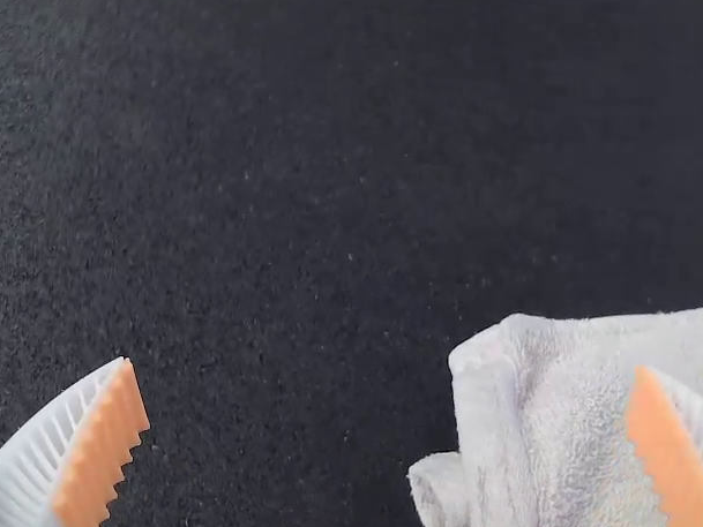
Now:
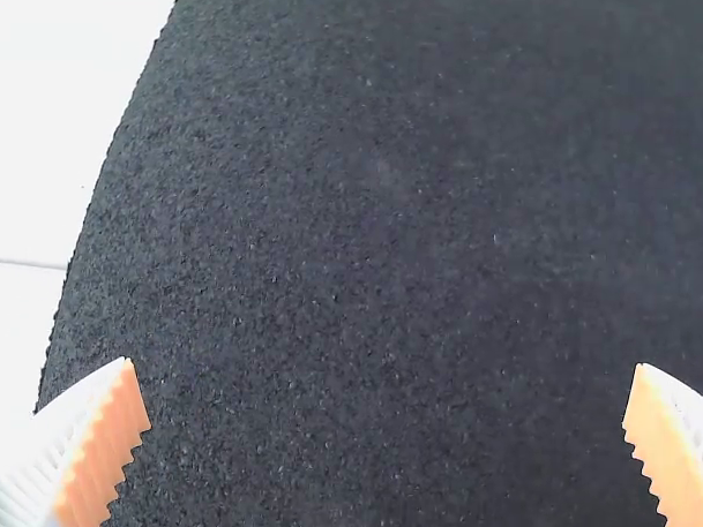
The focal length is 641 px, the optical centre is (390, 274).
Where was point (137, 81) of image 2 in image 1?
out of view
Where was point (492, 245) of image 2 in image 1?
[242, 183]
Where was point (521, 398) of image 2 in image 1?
[276, 350]
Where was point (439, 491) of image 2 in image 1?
[196, 461]
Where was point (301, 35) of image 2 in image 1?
[76, 4]
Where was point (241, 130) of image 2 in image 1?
[14, 113]
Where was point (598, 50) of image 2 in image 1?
out of view
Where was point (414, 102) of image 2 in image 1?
[173, 47]
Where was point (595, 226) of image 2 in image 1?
[365, 144]
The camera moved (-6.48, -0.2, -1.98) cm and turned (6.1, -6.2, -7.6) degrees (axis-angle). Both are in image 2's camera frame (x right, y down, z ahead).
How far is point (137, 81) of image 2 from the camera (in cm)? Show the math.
In image 1: out of view, so can't triangulate
Estimated depth ≈ 28.1 cm
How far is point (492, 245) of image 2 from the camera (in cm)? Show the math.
In image 1: (242, 183)
Lens distortion: small
Without the rotation = (242, 183) rotated by (-6.1, 6.2, 7.6) degrees = (323, 239)
Disparity in x = 323 - 492 = -169 px
Pixels from centre = 323 - 390 = -67 px
Depth = (focal length × move right - pixels from centre × move ahead) / disparity = (641 × (-6.48) - (-67) × (-1.98)) / (-169) = (-4153.68 - 132.66) / (-169) = -4286.34 / (-169) = 25.4 cm
